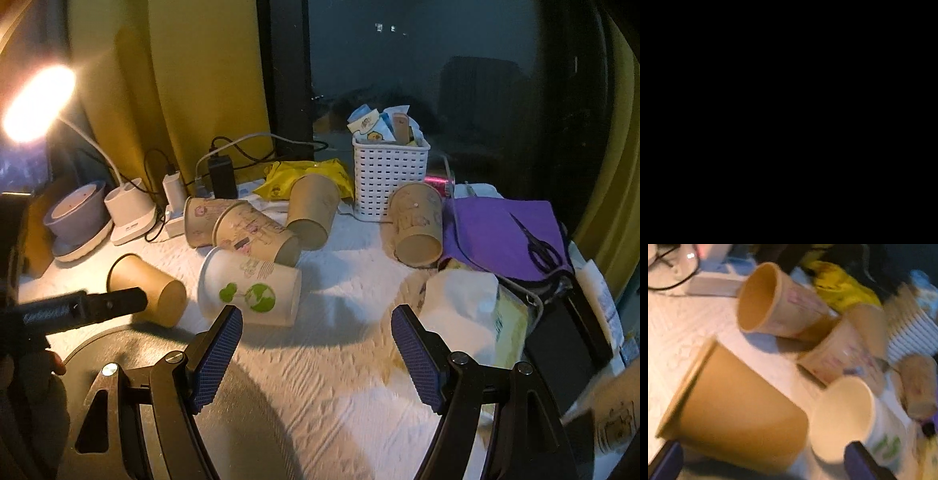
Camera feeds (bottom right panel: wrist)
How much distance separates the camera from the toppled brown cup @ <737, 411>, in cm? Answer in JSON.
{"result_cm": 10.7}
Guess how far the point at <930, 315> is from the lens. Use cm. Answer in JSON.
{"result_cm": 32.5}
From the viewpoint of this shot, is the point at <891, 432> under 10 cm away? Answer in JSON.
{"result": false}
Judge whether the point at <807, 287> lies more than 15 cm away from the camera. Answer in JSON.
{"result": true}
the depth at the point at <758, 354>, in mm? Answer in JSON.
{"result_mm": 223}
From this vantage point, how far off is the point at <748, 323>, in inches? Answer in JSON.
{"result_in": 9.0}
